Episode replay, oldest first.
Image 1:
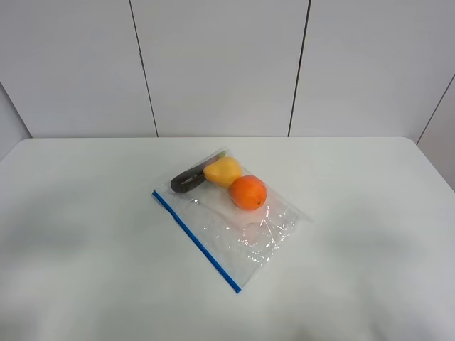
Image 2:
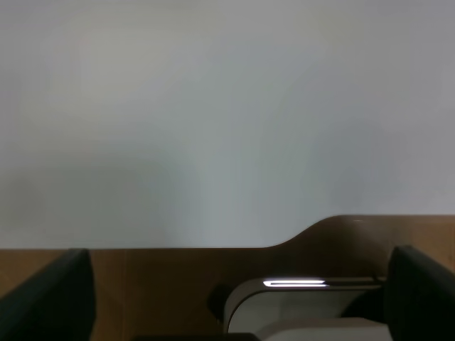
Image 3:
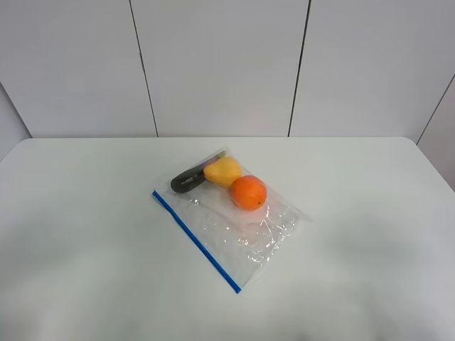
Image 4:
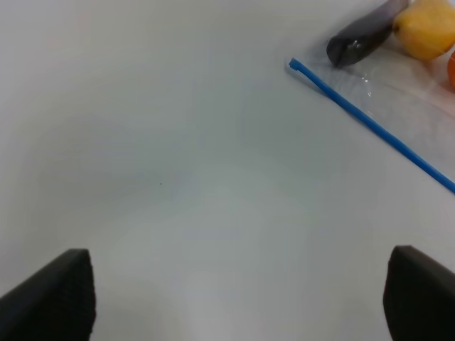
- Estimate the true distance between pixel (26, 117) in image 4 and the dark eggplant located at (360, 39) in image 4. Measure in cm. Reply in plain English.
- That's roughly 39.2 centimetres.
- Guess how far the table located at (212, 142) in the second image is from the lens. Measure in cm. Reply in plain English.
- 30.9 centimetres or so.
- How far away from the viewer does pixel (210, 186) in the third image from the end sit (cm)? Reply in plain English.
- The depth is 30.5 centimetres.
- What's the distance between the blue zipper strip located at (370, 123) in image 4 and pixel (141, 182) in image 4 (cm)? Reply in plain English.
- Just about 26.1 centimetres.
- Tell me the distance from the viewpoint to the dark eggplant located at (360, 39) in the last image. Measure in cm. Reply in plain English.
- 50.2 centimetres, roughly.
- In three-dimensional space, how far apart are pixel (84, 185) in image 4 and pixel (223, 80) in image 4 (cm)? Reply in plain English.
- Straight line: 21.3 centimetres.
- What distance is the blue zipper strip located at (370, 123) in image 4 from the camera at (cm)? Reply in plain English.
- That's 49.0 centimetres.
